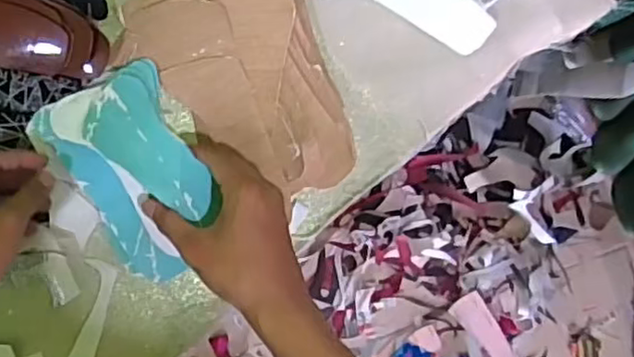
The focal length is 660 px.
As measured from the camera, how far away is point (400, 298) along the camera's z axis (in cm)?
147.1

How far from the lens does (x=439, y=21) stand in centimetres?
62.4

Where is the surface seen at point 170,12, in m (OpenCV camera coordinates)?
(-0.122, -0.138, 0.537)

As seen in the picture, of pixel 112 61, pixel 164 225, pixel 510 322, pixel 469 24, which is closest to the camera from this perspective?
pixel 164 225

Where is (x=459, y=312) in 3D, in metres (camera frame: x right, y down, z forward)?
(0.295, 0.287, 1.509)

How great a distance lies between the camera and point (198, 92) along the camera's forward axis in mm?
563

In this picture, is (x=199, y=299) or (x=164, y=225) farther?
(x=199, y=299)

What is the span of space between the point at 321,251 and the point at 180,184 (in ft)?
3.01

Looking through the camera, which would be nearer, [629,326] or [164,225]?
[164,225]

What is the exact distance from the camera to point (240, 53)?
55.2cm

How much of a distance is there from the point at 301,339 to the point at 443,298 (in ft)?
3.57

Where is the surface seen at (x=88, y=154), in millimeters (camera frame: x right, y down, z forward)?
(-188, -19, 521)

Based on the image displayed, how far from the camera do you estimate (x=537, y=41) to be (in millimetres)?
658

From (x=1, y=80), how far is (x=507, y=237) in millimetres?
1211

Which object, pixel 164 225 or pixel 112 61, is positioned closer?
pixel 164 225

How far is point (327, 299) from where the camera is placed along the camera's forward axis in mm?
1416

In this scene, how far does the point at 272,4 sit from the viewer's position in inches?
21.10

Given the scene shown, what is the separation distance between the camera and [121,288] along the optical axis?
562 millimetres

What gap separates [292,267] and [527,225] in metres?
1.09

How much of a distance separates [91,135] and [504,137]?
1.15m

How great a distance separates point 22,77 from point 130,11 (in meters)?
0.10

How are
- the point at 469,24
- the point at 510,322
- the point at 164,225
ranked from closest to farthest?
1. the point at 164,225
2. the point at 469,24
3. the point at 510,322

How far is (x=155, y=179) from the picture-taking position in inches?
19.73
